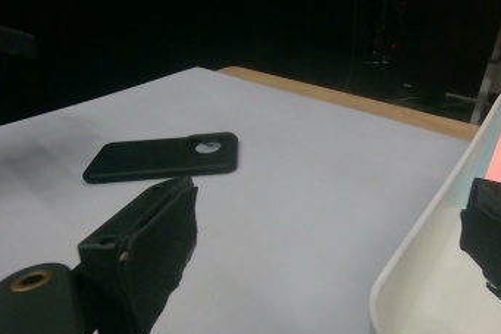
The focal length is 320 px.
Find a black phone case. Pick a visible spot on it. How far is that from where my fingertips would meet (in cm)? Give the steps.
Where the fingertips would meet: at (321, 194), depth ~ 11.2 cm
Black phone case: at (199, 155), depth ~ 36.4 cm
Forward = object depth - fingertip depth = 36.4 - 11.2 = 25.2 cm
Right of the fingertips ~ -11.9 cm
Down from the fingertips ~ -3.0 cm
Total distance = sqrt(forward**2 + right**2 + down**2) = sqrt(25.2**2 + (-11.9)**2 + (-3.0)**2) = 28.0 cm
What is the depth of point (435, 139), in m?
0.41
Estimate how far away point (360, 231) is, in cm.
27.4
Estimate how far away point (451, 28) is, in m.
1.50
